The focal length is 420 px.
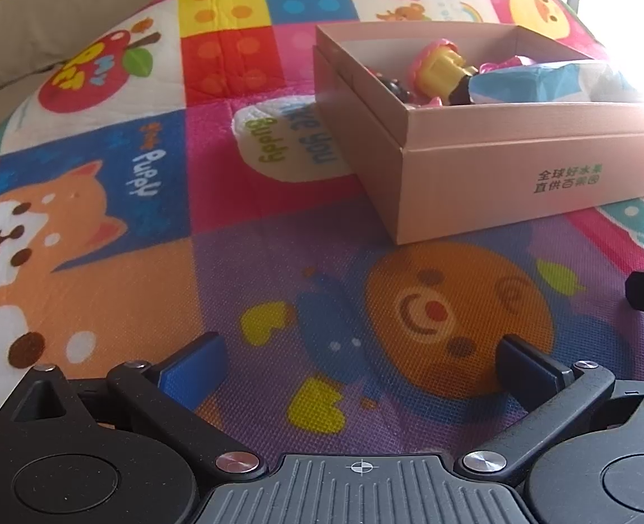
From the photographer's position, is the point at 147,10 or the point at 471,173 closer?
the point at 471,173

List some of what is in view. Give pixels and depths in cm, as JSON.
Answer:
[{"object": "colourful play mat", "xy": [146, 204], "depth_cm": 24.2}, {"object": "pink cardboard box", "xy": [499, 171], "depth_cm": 18.0}]

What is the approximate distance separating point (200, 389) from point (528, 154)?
0.171 meters

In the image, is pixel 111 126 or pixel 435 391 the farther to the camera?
pixel 111 126

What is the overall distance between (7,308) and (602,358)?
0.291m

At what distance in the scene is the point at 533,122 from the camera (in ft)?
0.547

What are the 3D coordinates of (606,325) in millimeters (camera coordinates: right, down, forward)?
(125, 30, 154)

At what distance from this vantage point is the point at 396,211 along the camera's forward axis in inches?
7.41

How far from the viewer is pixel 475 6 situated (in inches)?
17.68

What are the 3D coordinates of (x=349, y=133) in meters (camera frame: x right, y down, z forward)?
(0.016, -0.077, 0.242)

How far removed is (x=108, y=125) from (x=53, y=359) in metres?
0.258

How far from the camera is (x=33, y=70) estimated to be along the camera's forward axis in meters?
0.911

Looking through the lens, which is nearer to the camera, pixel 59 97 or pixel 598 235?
pixel 598 235

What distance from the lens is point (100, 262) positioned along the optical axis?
0.205m

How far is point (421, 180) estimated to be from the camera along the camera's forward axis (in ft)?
0.576

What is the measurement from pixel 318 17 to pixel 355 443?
1.417 feet

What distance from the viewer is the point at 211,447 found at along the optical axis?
69 millimetres

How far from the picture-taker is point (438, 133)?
16.3 cm
